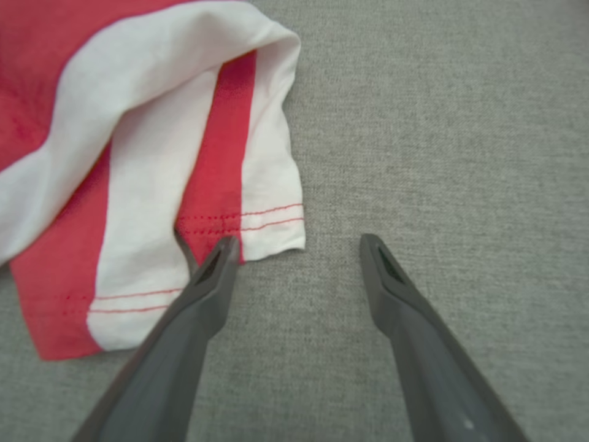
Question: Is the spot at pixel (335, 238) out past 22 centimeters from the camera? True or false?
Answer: false

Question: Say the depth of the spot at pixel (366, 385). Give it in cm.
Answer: approximately 8.8 centimeters

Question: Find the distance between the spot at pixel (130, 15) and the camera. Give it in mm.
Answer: approximately 91 millimeters

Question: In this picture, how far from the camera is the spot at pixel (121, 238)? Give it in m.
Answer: approximately 0.092 meters

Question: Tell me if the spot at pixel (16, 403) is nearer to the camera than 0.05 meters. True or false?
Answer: false

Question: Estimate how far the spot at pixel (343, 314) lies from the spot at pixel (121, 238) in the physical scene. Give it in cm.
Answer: approximately 7.3 centimeters

